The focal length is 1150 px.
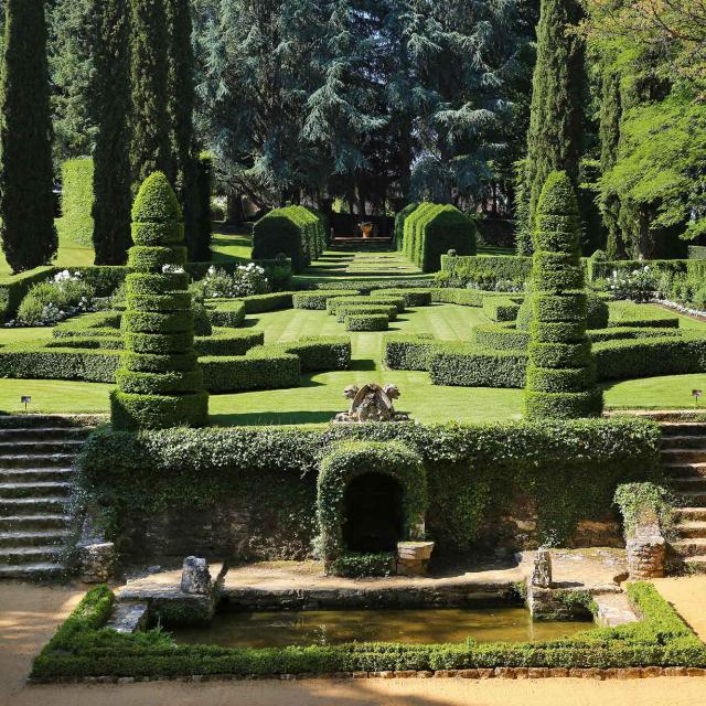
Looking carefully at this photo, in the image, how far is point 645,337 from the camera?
25656 mm

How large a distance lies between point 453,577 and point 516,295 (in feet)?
65.2

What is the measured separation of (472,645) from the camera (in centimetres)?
1427

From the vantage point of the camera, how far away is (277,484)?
18766 mm

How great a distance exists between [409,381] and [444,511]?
231 inches

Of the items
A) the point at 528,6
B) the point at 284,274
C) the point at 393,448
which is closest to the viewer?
the point at 393,448

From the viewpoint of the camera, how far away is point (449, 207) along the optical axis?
47000mm

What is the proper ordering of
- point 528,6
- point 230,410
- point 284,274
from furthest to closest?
point 528,6 → point 284,274 → point 230,410

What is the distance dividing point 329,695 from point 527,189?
34317 mm

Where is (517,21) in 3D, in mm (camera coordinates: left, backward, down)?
(-8845, -61750, -17779)

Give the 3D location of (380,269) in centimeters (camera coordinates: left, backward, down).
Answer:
(-117, -4969, -359)

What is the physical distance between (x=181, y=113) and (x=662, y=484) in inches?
1142

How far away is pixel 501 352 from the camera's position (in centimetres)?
2422

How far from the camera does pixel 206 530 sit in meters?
18.8

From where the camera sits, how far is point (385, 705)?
13062 mm

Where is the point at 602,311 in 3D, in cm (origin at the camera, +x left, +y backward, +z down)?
(-607, -2797, -100)

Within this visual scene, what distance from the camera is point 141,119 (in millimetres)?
40062

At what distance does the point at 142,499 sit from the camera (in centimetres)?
1878

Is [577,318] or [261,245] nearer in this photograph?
[577,318]

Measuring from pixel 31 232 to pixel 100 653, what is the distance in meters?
25.8

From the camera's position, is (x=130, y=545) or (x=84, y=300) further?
(x=84, y=300)

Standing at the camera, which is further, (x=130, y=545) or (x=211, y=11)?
(x=211, y=11)

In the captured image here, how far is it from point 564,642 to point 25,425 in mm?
10445
